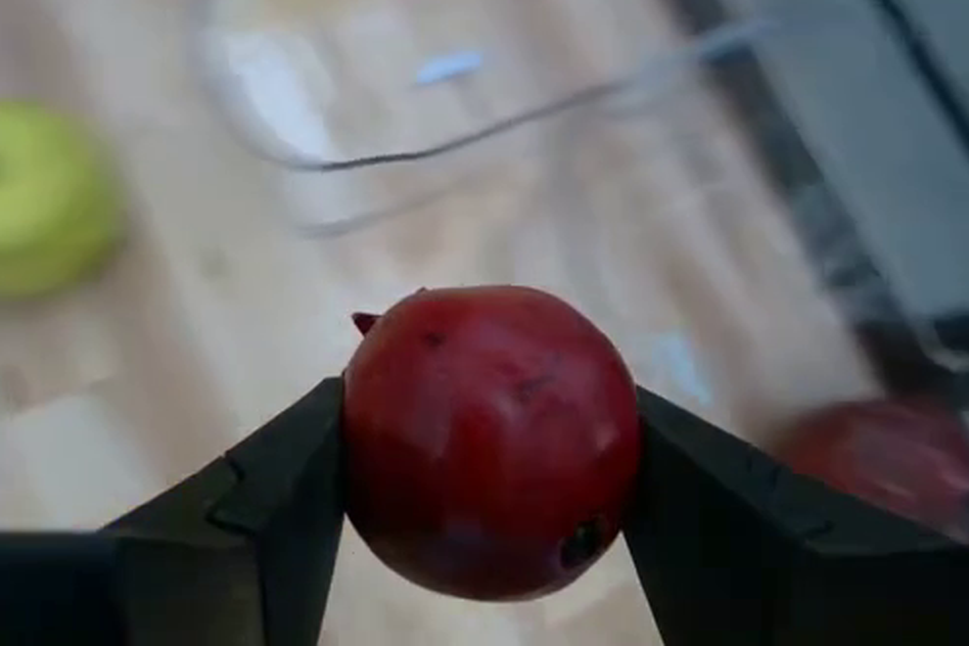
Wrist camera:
Input: Grasp planning: width of the dark red round fruit? Answer in centimetres. Format: JSON
Output: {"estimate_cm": 4.1}
